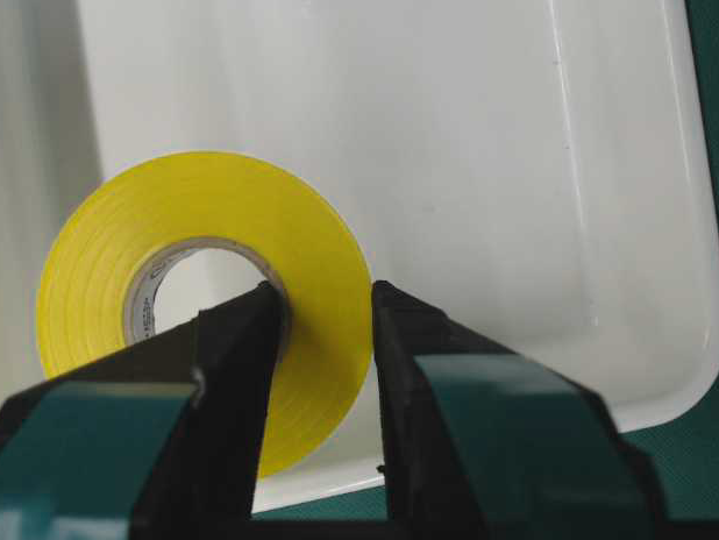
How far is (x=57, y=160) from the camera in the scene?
229 mm

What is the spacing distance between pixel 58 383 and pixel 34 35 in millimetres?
174

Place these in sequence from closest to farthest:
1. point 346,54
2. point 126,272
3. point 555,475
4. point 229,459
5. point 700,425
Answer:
point 555,475
point 229,459
point 126,272
point 346,54
point 700,425

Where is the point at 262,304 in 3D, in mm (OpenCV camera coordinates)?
(-17, 6, 133)

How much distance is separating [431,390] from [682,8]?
0.20m

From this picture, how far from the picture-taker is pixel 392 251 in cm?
25.3

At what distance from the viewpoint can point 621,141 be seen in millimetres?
259

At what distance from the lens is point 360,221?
0.25 metres

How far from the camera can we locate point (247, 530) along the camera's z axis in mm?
74

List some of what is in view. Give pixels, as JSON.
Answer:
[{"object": "yellow tape", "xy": [207, 298]}]

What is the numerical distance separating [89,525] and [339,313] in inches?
2.97

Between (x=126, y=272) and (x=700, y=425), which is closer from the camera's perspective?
(x=126, y=272)

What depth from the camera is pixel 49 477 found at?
0.08m

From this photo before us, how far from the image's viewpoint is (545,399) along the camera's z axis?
0.288ft

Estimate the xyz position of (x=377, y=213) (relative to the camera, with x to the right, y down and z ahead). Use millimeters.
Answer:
(6, -19, 253)

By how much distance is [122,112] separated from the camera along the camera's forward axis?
9.23 inches

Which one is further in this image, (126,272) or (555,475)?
(126,272)
